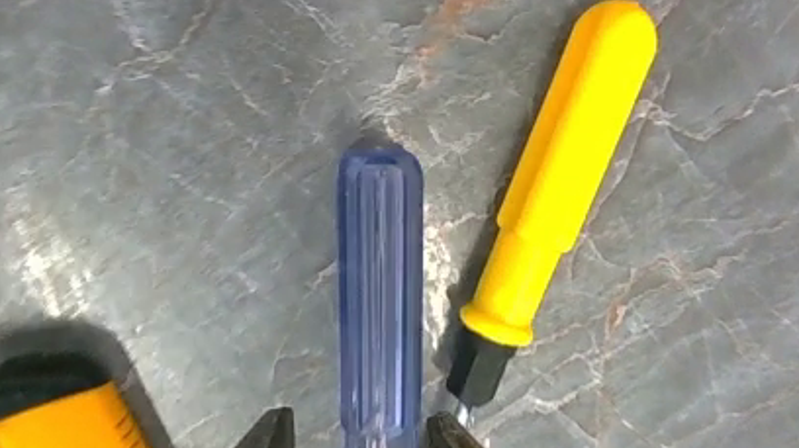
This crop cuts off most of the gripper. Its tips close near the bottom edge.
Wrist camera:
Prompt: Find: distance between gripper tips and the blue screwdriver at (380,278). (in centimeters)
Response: 4 cm

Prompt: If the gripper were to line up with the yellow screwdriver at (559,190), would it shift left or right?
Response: right

